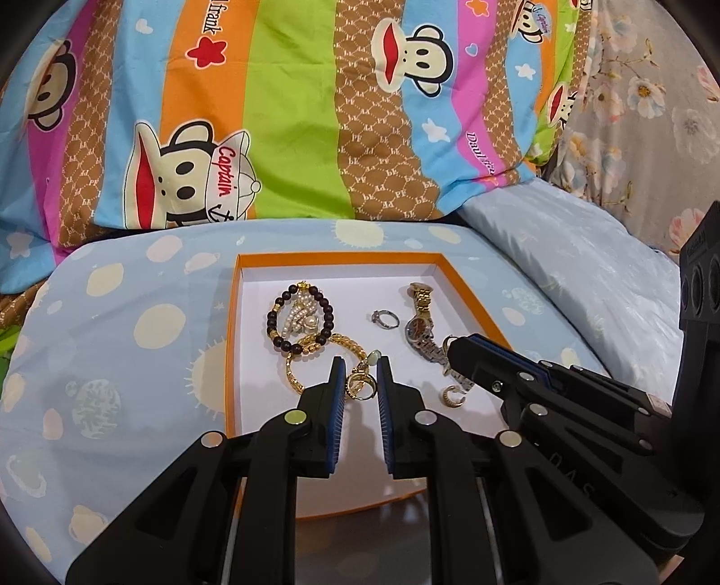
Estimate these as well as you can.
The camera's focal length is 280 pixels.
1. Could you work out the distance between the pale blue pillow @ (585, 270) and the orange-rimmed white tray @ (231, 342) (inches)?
Approx. 19.5 inches.
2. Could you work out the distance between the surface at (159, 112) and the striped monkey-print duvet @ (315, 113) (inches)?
Approx. 9.5 inches.
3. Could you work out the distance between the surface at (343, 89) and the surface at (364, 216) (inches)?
Approx. 9.1 inches.
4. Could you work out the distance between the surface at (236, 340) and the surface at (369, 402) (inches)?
Approx. 4.1 inches.
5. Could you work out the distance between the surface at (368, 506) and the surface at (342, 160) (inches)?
Approx. 17.0 inches.
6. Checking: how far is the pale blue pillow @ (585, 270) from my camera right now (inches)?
Approx. 13.5 inches.
